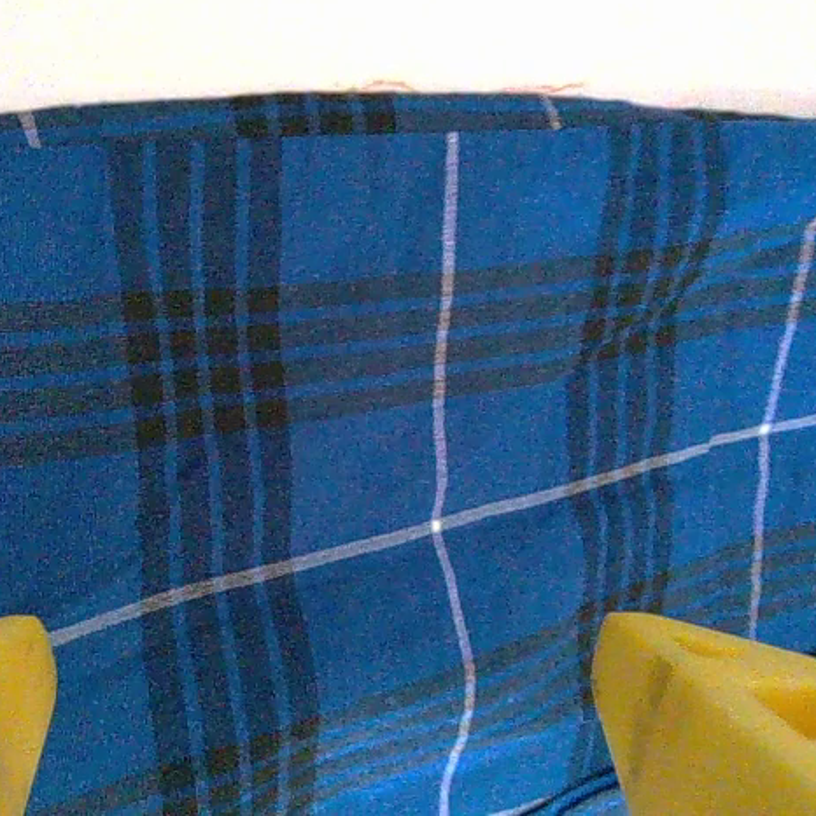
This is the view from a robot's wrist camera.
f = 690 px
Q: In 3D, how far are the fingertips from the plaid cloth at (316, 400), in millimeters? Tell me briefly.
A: The Euclidean distance from the gripper fingertips to the plaid cloth at (316, 400) is 84 mm.
